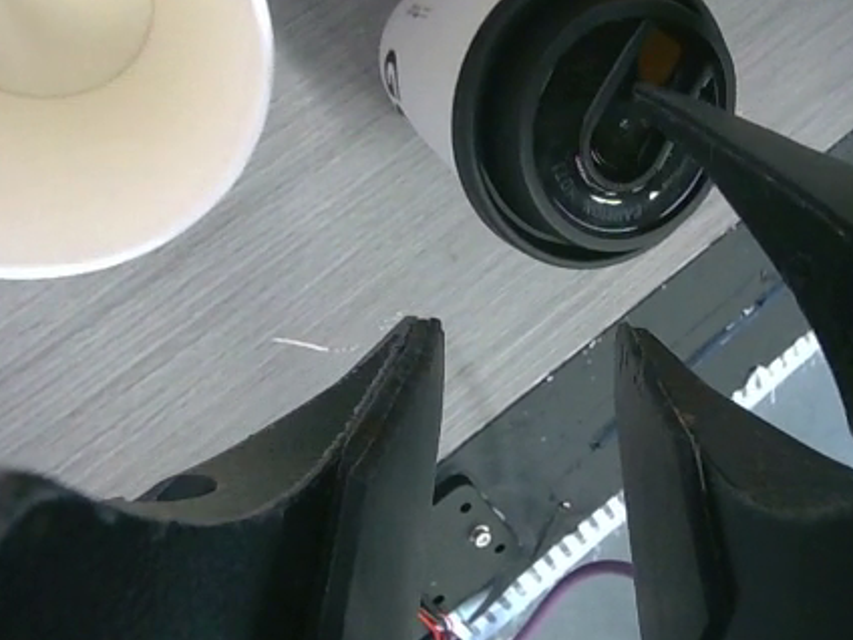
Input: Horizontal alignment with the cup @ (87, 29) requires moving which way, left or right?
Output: left
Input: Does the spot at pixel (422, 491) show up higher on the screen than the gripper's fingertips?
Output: no
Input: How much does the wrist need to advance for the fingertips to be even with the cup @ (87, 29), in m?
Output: 0.120
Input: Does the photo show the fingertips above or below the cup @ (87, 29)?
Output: below
